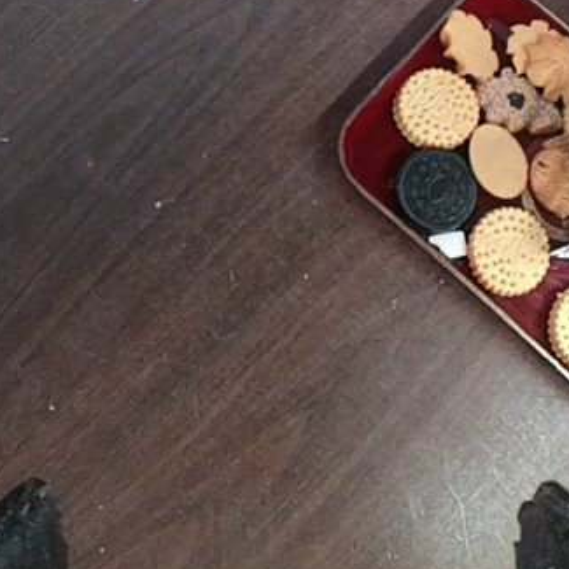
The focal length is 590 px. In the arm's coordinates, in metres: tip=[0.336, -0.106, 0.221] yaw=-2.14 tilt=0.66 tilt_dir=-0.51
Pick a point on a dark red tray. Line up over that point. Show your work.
Dark red tray: pixel (372, 146)
Where the gripper would land: (306, 412)
Error right in the image ≈ 0.036 m
Error up in the image ≈ 0.144 m
Image right, in the arm's axes = (cos(yaw), sin(yaw)) = (cos(-2.14), sin(-2.14)) = (-0.539, -0.842)
Image up, in the arm's axes = (-sin(yaw), cos(yaw)) = (0.842, -0.539)
Move = error right × image right + error up × image up = 0.036 × (-0.539, -0.842) + 0.144 × (0.842, -0.539) = (0.102, -0.108) m
Target = tip + move = (0.336, -0.106) + (0.102, -0.108) = (0.438, -0.214) m
Length of the move = √(0.102² + (-0.108)²) = 0.149 m
Lined up before the move (within 0.02 m)? 0.149 ≥ 0.02, so no
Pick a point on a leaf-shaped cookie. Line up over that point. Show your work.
Leaf-shaped cookie: pixel (466, 41)
Where the gripper would land: (306, 412)
Error right in the image ≈ 0.091 m
Error up in the image ≈ 0.202 m
Image right, in the arm's axes = (cos(yaw), sin(yaw)) = (cos(-2.14), sin(-2.14)) = (-0.539, -0.842)
Image up, in the arm's axes = (-sin(yaw), cos(yaw)) = (0.842, -0.539)
Move = error right × image right + error up × image up = 0.091 × (-0.539, -0.842) + 0.202 × (0.842, -0.539) = (0.121, -0.185) m
Target = tip + move = (0.336, -0.106) + (0.121, -0.185) = (0.457, -0.291) m
Length of the move = √(0.121² + (-0.185)²) = 0.221 m
Lined up before the move (within 0.02 m)? 0.221 ≥ 0.02, so no
